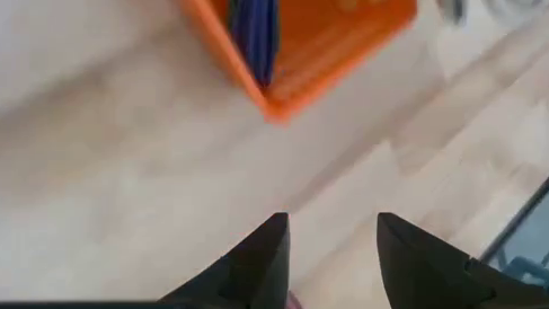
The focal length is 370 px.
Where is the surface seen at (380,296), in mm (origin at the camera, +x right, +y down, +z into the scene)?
(91, 121, 302)

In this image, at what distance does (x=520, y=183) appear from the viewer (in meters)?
0.40

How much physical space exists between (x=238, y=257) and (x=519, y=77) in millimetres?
402

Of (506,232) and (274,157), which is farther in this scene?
(506,232)

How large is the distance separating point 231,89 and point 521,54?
31.9cm

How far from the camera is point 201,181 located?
21.6cm

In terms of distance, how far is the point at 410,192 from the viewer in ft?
0.99

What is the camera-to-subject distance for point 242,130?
0.22m

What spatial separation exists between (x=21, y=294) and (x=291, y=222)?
0.496ft

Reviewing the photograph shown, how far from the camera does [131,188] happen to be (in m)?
0.20

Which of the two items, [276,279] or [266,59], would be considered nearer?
[276,279]

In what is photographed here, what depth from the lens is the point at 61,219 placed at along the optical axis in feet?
0.61

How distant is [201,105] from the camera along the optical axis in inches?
8.28

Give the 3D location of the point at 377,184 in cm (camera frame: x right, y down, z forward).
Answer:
(8.1, 2.3, 28.1)

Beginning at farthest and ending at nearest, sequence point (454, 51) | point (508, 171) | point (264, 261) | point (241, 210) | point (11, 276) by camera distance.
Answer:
1. point (508, 171)
2. point (454, 51)
3. point (241, 210)
4. point (11, 276)
5. point (264, 261)

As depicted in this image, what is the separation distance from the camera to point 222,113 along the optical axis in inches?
8.52

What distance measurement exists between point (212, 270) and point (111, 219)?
14.7cm
